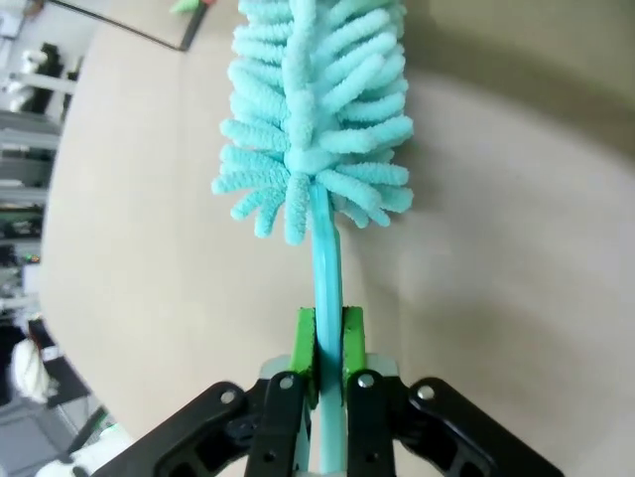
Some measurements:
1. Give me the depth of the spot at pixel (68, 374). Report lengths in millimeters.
approx. 1439 mm
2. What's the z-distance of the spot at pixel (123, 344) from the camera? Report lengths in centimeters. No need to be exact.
approx. 31 cm
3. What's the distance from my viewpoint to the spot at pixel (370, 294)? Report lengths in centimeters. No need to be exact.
approx. 19 cm
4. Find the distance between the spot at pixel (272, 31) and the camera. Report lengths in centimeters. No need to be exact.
approx. 11 cm
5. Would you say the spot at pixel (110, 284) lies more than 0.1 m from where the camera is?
yes
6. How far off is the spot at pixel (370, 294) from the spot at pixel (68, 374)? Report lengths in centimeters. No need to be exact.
approx. 191 cm
